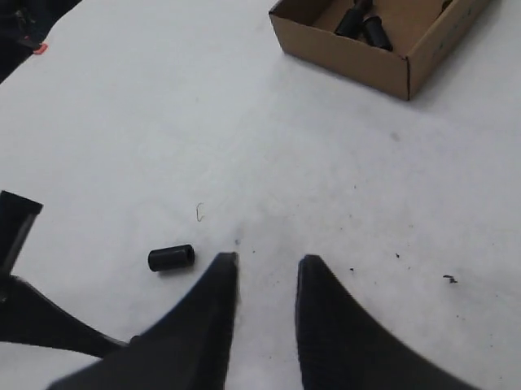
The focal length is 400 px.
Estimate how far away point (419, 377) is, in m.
0.06
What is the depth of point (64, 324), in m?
0.18
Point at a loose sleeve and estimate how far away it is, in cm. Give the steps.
Pixel: (171, 257)
Endpoints: (148, 262), (194, 254)
Span in pixels = sqrt((194 - 148)^2 + (262 - 254)^2) = 47 px
True span ≈ 3.8 cm
Distance from the camera = focal length * true span / span in pixels = 400 * 3.8 / 47 = 32.3 cm
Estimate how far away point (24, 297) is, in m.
0.17
